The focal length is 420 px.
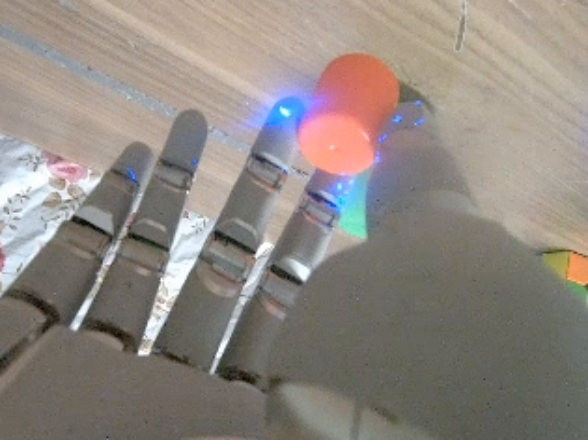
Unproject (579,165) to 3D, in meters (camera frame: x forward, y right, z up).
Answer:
(0.299, 0.167, 0.029)

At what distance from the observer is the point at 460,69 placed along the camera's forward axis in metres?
0.238

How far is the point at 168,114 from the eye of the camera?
1.113 ft

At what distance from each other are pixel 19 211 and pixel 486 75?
1.660ft

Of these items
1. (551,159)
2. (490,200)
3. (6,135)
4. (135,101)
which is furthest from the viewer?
(6,135)

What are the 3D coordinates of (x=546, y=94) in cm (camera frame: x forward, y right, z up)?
(24.4, 12.0, 5.6)

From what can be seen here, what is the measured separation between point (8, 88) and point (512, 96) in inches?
15.38

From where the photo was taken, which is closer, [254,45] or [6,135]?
[254,45]

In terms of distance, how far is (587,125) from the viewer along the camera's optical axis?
0.263 meters

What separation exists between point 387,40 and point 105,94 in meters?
0.221

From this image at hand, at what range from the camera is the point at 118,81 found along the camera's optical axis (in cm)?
30.6

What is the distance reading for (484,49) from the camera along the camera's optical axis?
222mm

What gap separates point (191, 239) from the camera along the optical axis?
604 millimetres

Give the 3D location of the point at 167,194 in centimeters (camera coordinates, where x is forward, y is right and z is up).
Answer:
(12.6, -4.0, 0.7)

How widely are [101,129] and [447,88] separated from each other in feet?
1.007

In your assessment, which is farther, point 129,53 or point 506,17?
point 129,53

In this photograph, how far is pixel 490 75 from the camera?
239 millimetres

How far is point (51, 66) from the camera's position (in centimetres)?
30.2

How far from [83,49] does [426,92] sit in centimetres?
22.0

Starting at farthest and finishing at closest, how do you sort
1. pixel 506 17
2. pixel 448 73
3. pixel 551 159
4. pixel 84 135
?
1. pixel 84 135
2. pixel 551 159
3. pixel 448 73
4. pixel 506 17

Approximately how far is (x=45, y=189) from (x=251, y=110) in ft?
1.146

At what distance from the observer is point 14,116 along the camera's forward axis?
41.0 cm

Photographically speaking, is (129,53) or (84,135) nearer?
(129,53)
